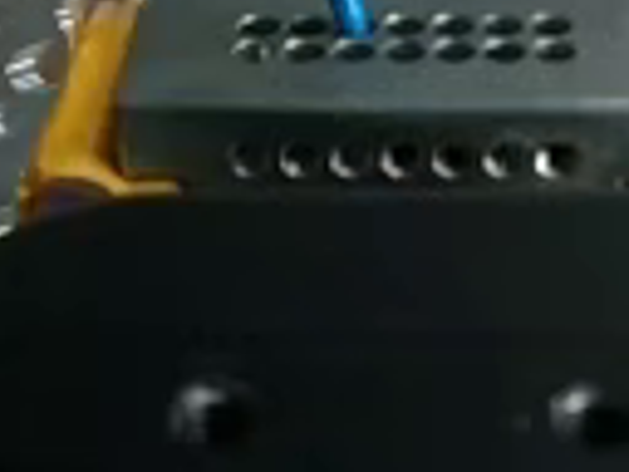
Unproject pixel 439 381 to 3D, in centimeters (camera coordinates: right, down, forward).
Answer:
(0.7, 0.8, 8.0)

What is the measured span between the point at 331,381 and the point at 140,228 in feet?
0.064

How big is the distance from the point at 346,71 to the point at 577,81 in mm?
19

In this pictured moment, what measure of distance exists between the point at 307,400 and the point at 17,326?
0.73 inches

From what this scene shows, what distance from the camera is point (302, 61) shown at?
126 millimetres

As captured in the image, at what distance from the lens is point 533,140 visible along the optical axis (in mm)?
120

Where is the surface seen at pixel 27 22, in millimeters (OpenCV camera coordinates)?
(-54, -40, 278)

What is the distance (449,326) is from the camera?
8.3 centimetres

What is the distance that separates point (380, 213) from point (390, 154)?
30 millimetres

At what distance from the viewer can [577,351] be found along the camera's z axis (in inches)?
3.19

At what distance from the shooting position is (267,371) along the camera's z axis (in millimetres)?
81

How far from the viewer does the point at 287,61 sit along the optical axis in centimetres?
12.5

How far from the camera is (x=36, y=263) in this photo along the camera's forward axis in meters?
0.091

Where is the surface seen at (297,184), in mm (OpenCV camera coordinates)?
(-1, -4, 123)

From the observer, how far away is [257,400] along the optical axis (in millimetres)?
79

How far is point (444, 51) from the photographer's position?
0.413 ft

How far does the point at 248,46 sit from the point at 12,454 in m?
0.058

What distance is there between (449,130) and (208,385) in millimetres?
46
